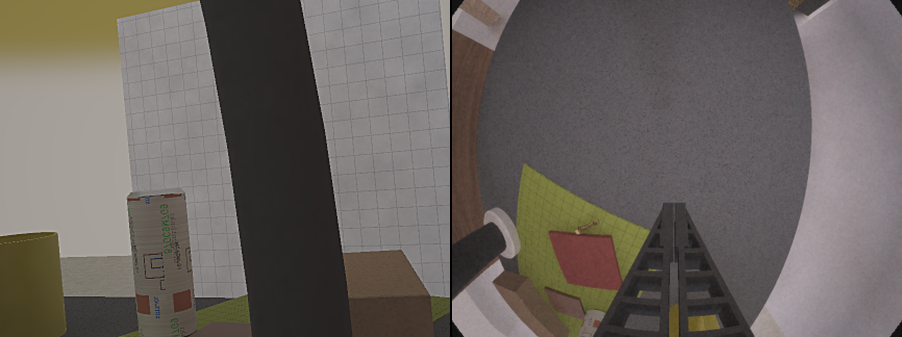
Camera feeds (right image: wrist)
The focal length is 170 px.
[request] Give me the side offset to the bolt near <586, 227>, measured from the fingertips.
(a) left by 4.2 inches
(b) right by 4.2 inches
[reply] a
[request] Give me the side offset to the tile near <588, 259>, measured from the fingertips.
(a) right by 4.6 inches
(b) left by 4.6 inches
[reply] b
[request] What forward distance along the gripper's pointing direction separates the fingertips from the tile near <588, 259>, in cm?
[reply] 1.0 centimeters
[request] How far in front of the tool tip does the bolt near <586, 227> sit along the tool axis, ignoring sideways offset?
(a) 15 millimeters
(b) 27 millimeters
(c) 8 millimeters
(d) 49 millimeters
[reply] b
